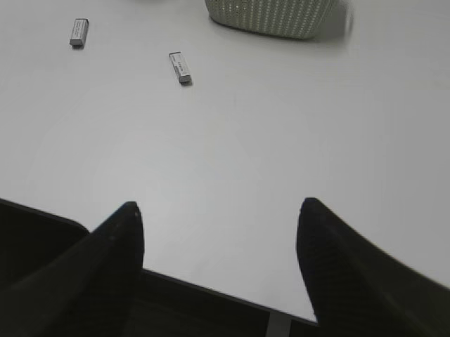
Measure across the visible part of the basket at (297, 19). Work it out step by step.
Real size ≈ 16.3 cm
Opposite edges: (212, 19), (325, 19)
Size in the image = 325 − 212 = 113 px
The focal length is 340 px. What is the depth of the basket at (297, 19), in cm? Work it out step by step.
Distance from the camera = focal length × real size / size in the image = 340 × 16.3 / 113 = 49.0 cm
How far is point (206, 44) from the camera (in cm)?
50.3
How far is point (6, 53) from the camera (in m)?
0.471
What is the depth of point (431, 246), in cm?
35.3
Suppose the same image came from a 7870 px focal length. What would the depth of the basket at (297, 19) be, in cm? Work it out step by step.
Distance from the camera = focal length × real size / size in the image = 7870 × 16.3 / 113 = 1135.2 cm
